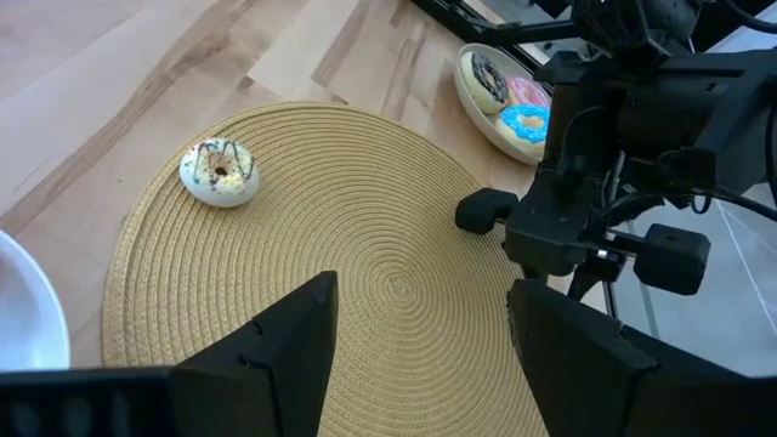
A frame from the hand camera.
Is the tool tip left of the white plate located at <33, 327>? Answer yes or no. No
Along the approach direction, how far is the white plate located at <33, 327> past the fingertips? 53 mm
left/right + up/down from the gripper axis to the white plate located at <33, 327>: 173 mm to the left / 50 mm down
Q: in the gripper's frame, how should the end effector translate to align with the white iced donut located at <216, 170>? 123 mm to the left / 1 mm up
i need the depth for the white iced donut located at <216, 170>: 250 mm
